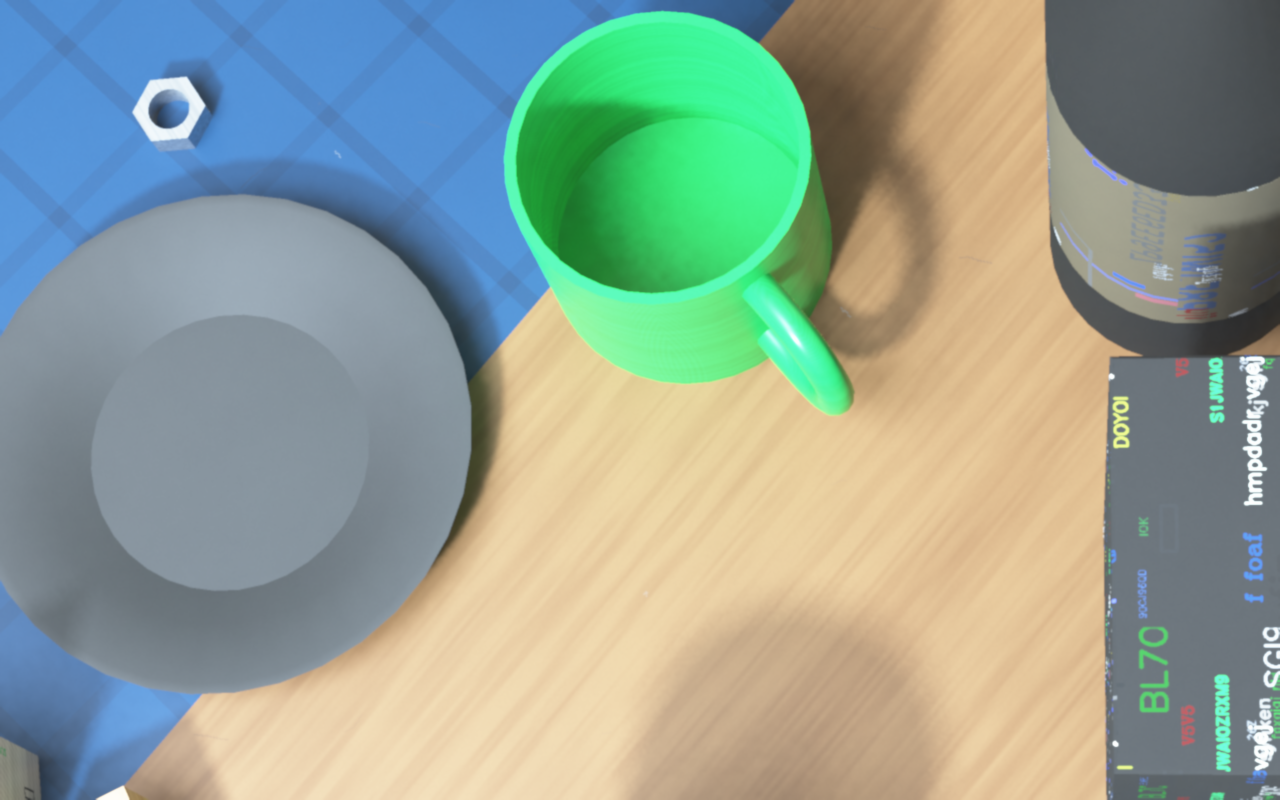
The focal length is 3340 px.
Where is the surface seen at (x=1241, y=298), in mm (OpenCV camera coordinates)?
(161, -27, 896)

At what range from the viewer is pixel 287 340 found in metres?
0.981

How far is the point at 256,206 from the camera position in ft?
3.210

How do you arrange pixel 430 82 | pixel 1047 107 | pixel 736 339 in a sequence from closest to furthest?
pixel 1047 107
pixel 736 339
pixel 430 82

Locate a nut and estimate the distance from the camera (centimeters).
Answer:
(164, 96), 100.5 centimeters

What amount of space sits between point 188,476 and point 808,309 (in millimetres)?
187

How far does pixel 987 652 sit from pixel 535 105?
0.650 feet

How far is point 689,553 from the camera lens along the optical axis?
3.130ft

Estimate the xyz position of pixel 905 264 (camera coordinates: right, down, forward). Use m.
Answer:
(0.077, -0.039, 0.968)

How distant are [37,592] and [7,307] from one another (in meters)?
0.095

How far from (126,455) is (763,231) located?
197 mm

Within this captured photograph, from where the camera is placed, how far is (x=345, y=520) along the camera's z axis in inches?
38.00

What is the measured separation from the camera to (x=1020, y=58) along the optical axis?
3.214 ft

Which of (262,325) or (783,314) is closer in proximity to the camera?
(783,314)

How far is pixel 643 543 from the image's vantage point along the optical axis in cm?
95.6

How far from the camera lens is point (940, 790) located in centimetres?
92.8

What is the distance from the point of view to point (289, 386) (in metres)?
0.978

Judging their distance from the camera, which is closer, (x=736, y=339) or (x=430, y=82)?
(x=736, y=339)
